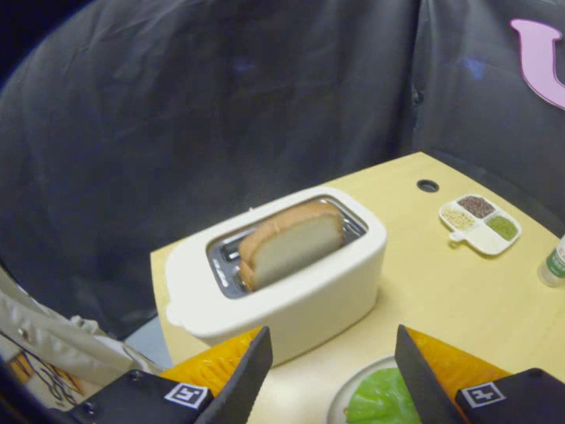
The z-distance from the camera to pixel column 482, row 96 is 19.5 in.
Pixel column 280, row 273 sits 8.0 in from the camera.
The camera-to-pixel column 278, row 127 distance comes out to 29.1 in.
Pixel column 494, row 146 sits 20.7 in from the camera.
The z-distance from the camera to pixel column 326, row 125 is 30.8 in.
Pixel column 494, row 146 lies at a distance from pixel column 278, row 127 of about 25.3 in.
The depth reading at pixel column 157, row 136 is 24.9 in.
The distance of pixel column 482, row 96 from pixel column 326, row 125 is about 19.7 in.
